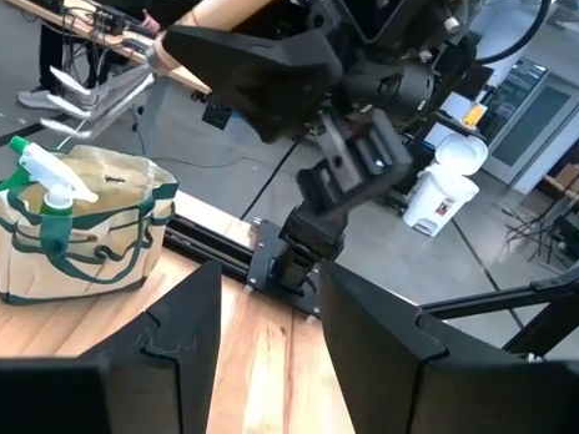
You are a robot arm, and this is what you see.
If the camera panned right, would the green-and-white spray bottle near (48, 170)'s distance from the centre of the view grow? Format: JSON
=> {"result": "yes"}
Between the wooden handle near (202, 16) and the green-and-white spray bottle near (48, 170), which would min() with key set to pixel x return, the wooden handle or the green-and-white spray bottle near (48, 170)? Format: JSON
=> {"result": "the green-and-white spray bottle"}
If the wooden handle gets picked up only if it is not closer to the camera than the green-and-white spray bottle near (48, 170), does the wooden handle get picked up? Format: JSON
=> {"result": "no"}
Were both items moved onto the same ray from the camera without changing their distances, which would be the occluder, the wooden handle or the green-and-white spray bottle near (48, 170)? Format: JSON
=> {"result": "the wooden handle"}
If the robot collected items in top-down order as shown in the photo, which of the wooden handle or the green-and-white spray bottle near (48, 170) would be collected later? Format: JSON
=> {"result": "the green-and-white spray bottle"}
If this photo were cut into a left photo and a right photo, which one, left or right, would the wooden handle mostly be missing from? Format: JSON
=> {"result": "right"}
